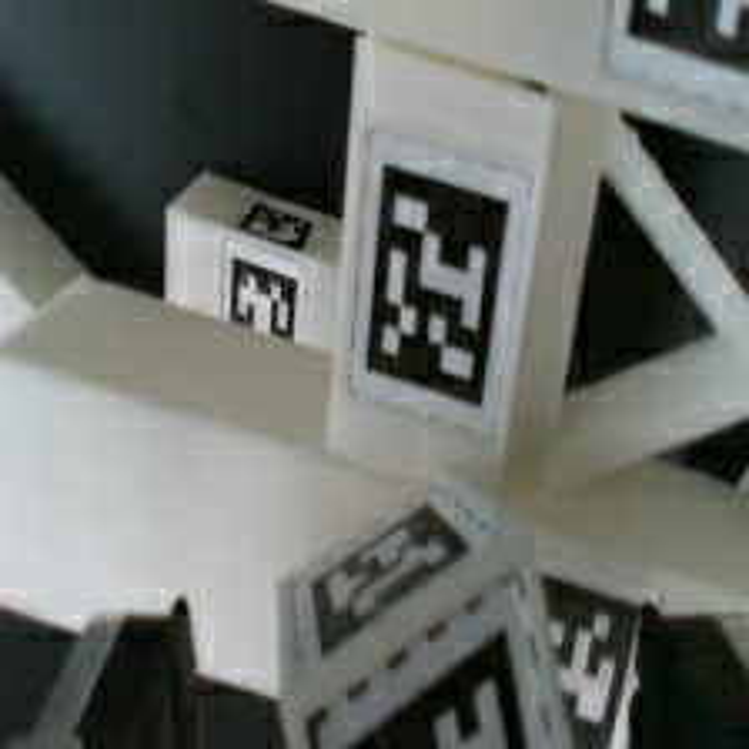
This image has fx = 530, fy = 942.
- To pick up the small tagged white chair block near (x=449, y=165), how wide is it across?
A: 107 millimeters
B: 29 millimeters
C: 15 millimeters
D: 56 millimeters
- B
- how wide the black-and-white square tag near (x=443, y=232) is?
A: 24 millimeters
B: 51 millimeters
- A
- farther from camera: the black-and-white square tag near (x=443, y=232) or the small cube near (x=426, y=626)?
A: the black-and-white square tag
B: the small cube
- A
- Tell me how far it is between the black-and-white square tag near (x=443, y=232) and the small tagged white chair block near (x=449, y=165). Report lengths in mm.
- 6 millimeters
